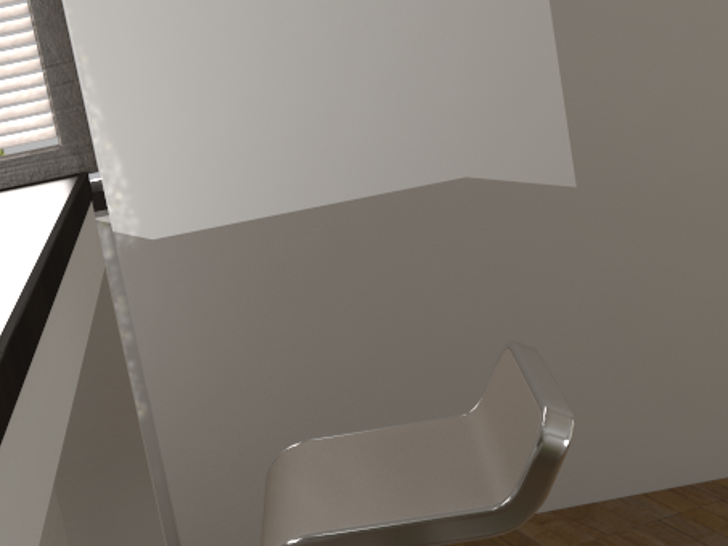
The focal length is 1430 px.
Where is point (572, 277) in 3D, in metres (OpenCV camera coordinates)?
(0.50, 0.01, 3.57)

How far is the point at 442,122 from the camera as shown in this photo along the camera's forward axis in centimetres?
345

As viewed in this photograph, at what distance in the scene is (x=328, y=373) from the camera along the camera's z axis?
3535mm

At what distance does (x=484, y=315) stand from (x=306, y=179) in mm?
557

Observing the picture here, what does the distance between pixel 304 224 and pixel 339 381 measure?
405 millimetres

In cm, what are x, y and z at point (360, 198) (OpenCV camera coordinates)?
(-1, -18, 346)

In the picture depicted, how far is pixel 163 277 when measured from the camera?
3433 mm

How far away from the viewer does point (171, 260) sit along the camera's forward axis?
3427mm

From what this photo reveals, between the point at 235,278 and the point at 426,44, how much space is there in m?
0.71

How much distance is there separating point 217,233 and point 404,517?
1676 millimetres

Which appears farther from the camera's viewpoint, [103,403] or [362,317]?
[362,317]

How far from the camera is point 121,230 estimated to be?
134 inches

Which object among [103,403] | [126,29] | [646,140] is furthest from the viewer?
[646,140]

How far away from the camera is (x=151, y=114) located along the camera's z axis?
11.0 ft

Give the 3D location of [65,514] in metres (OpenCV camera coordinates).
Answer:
(-0.63, 0.51, 2.96)

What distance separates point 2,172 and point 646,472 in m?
1.81

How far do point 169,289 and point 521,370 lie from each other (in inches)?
61.5

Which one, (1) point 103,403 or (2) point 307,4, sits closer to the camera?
(1) point 103,403

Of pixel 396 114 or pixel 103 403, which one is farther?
pixel 396 114

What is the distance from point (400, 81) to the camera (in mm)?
3417

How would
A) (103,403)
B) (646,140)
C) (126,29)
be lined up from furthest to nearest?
(646,140) > (126,29) > (103,403)

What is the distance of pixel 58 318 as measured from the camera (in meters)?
1.95

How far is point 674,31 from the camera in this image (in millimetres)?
3480
